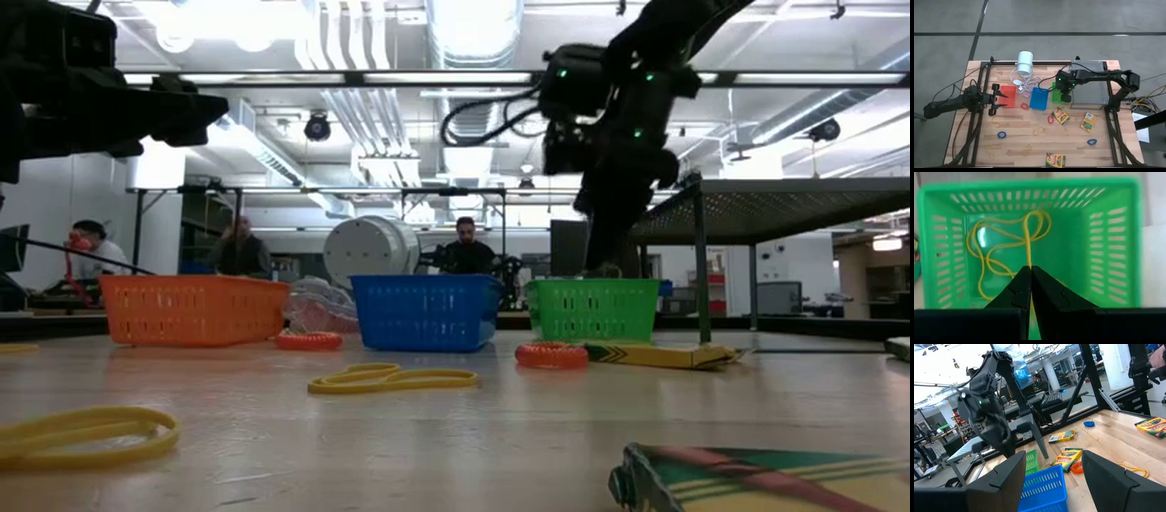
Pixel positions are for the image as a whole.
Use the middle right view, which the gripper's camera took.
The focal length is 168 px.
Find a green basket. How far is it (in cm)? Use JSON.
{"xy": [1111, 248], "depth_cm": 13.5}
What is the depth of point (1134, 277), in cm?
11.7
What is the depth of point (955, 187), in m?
0.11
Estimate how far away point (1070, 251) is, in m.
0.17
